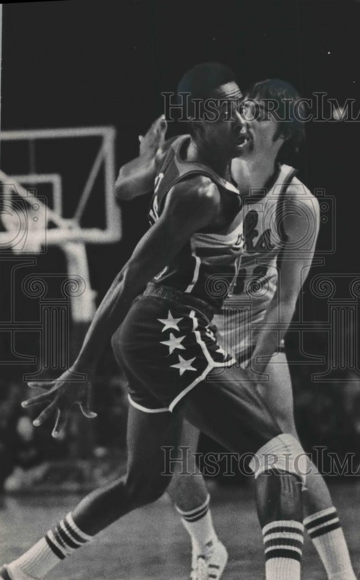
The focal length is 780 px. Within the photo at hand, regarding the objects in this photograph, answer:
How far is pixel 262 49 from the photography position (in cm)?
374

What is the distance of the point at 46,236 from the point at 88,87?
75 centimetres

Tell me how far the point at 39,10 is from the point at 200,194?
48.5 inches

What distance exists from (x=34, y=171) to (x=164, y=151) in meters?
0.65

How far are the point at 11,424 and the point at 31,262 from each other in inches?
31.5

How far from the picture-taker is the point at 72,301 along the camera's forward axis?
12.5ft

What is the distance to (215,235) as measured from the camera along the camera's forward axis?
368 cm

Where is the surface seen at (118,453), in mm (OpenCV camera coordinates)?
(-296, 790, 3760)

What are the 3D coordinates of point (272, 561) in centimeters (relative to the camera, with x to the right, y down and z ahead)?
(43, 126, 363)

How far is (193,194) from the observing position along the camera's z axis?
3654 millimetres

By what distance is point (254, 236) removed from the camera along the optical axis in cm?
372

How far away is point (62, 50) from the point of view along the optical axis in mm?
3820

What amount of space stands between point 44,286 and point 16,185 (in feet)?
1.69

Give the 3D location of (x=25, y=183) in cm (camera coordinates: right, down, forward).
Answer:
(-76, -52, 383)

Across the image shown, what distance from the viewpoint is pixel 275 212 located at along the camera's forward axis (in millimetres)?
3729

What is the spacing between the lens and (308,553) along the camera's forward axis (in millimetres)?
3676

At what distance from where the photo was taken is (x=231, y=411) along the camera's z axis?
3.65 m

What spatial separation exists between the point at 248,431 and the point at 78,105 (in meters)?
1.77
